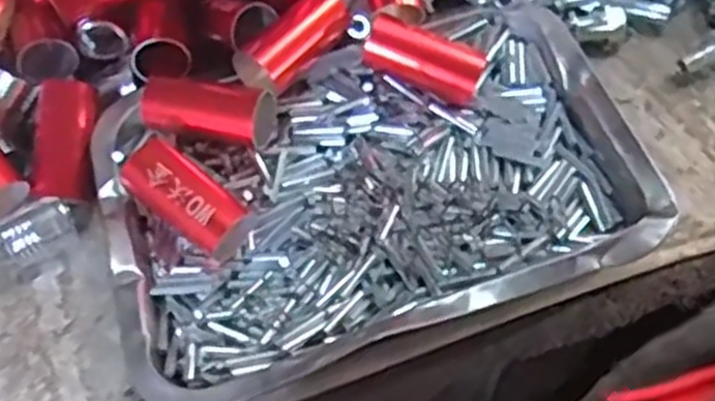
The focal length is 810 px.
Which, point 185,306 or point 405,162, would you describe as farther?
point 405,162

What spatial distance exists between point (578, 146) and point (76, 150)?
260mm

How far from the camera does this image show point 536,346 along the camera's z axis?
38.5 cm

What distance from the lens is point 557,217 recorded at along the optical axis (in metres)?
0.396

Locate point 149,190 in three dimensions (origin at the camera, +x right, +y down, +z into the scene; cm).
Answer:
(-9.7, -0.5, 37.9)

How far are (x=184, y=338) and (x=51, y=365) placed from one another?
0.241ft

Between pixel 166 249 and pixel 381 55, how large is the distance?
0.478 ft

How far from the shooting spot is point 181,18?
0.454 m

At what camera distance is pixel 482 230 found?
1.297ft

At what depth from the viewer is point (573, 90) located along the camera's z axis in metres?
0.423

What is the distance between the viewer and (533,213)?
39.8 centimetres

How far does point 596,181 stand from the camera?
15.92 inches

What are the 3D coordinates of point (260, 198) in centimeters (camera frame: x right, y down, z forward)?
(-4.8, -0.1, 40.4)

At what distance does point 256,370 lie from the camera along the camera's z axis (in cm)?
35.4

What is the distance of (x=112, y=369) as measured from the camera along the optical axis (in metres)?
0.383

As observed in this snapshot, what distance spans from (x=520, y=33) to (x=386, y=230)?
14.2cm

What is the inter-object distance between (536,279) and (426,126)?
0.363 feet

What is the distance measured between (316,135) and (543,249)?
130 mm

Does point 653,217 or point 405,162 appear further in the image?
point 405,162

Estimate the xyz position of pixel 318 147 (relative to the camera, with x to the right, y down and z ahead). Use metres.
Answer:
(-0.020, -0.028, 0.420)
